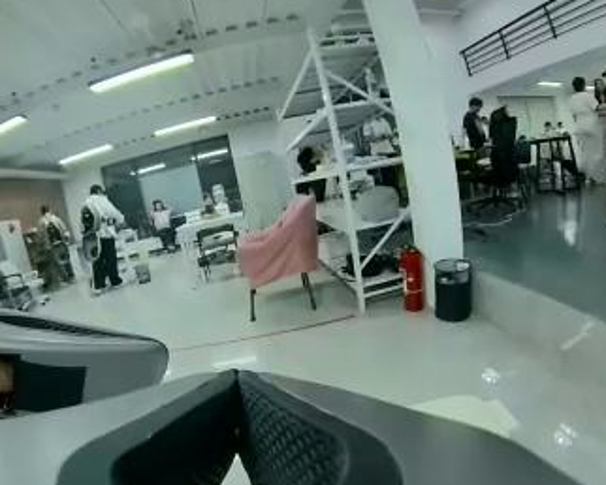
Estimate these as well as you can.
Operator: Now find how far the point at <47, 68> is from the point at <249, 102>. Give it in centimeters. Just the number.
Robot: 319.1
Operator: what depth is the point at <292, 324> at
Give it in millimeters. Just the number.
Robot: 1996
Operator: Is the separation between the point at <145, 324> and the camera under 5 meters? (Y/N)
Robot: Y.
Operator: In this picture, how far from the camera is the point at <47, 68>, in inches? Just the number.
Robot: 77.0
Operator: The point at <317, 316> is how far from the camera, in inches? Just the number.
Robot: 80.9
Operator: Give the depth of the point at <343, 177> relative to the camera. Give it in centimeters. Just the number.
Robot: 185.5
